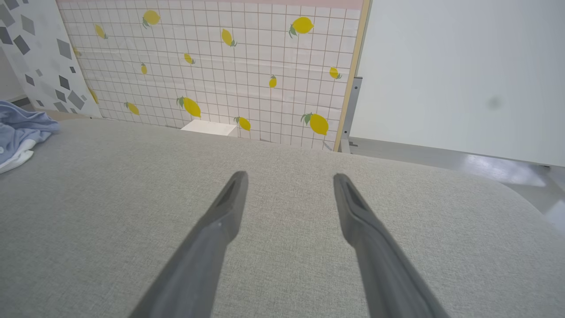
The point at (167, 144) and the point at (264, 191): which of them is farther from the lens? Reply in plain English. Checking the point at (167, 144) against the point at (264, 191), the farther from the camera turns out to be the point at (167, 144).
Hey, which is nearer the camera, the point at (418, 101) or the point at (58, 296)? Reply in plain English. Looking at the point at (418, 101) and the point at (58, 296), what sits nearer the lens is the point at (58, 296).
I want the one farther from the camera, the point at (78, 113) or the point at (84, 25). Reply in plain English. When the point at (78, 113) and the point at (84, 25) are compared by camera distance, the farther is the point at (78, 113).
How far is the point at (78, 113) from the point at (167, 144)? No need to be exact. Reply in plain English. From the point at (78, 113) to the point at (167, 144) it is 1.20 m.
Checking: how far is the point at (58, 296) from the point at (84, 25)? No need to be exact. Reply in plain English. The actual distance between the point at (58, 296) and the point at (84, 25) is close to 1.18 m.
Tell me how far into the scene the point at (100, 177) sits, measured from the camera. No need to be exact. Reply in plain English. Along the camera's viewing axis, the point at (100, 177) is 0.33 m out.
